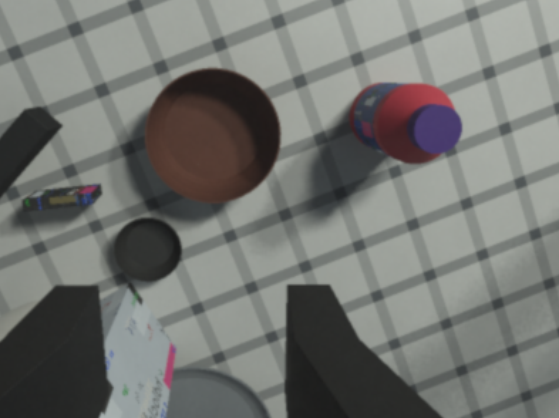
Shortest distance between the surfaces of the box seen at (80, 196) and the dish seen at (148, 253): 3 cm
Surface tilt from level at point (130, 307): 90 deg
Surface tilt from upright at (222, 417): 90 deg
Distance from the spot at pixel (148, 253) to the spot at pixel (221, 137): 11 cm
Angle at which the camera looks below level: 75 deg
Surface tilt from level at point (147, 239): 0 deg
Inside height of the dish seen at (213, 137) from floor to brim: 4 cm
